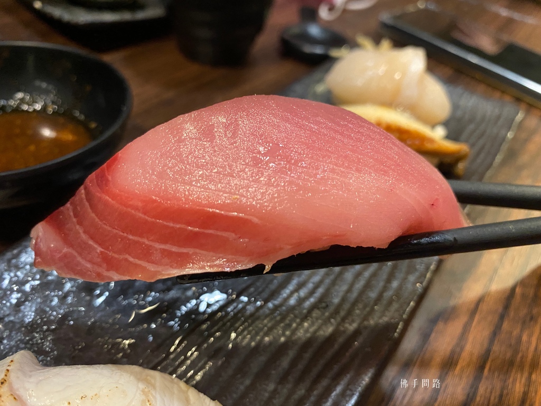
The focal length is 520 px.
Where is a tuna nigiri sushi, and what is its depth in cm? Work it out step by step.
Position in the image: (242, 193)
Opposite edges: (31, 232), (430, 167)
Size in pixels = √((430 − 31)² + (232 − 167)²) = 404 px
Real size ≈ 7.2 cm
Depth = focal length × real size / size in pixels = 520 × 7.2 / 404 = 9.3 cm
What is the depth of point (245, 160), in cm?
9.2
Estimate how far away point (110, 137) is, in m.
0.11
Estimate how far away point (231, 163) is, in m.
0.09
